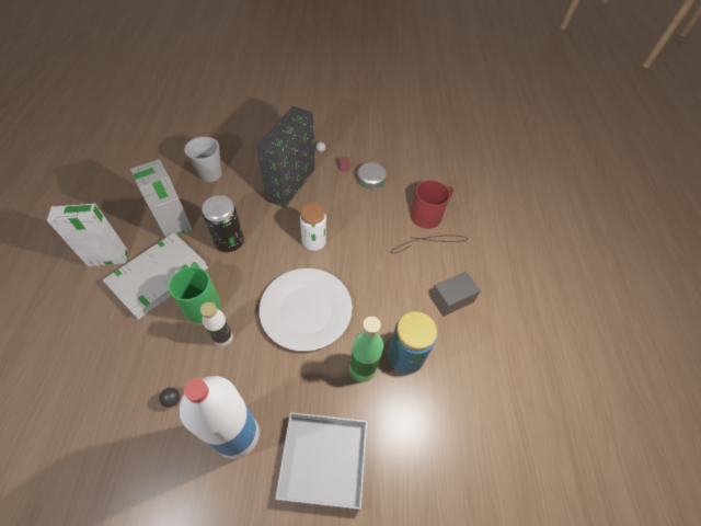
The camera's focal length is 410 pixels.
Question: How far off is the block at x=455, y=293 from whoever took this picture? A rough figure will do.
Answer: 964 mm

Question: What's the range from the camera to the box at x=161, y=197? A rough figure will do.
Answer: 972 mm

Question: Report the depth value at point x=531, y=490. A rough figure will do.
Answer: 796 mm

